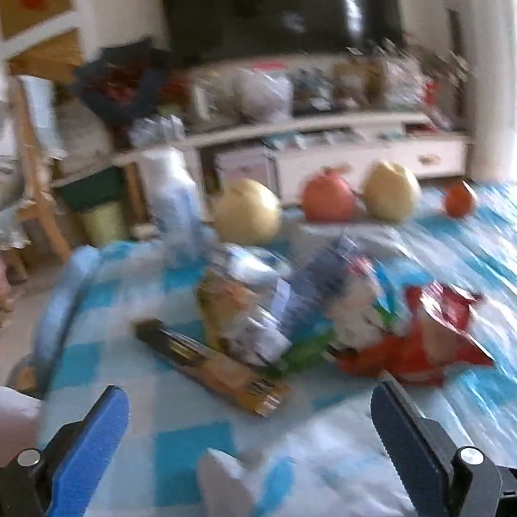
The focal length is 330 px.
Before I do anything, I need to know how wide the white bottle is. Reply in plain English. -> I'd say 5.7 centimeters.
